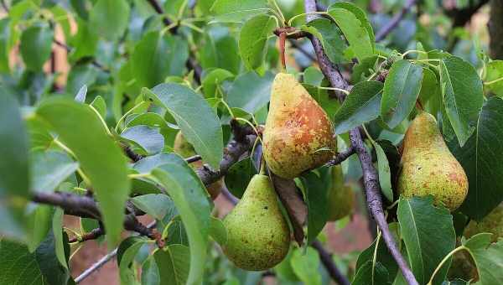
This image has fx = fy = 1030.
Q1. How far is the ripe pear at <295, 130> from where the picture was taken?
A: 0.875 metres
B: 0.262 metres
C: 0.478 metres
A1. A

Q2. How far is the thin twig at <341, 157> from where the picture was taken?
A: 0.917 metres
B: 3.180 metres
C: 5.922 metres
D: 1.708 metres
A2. A

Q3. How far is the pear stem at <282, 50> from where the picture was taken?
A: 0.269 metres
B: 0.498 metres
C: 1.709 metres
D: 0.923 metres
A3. D

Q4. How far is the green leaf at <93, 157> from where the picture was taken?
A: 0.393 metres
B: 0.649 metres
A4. B

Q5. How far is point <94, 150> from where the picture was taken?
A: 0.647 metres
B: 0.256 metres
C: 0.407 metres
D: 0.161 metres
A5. A

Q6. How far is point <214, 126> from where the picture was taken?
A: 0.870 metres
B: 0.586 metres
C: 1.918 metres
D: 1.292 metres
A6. A

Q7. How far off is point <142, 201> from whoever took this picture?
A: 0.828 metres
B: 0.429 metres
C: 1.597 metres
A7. A

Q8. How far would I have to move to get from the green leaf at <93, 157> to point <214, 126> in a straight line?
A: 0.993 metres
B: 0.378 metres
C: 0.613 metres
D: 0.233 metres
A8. D

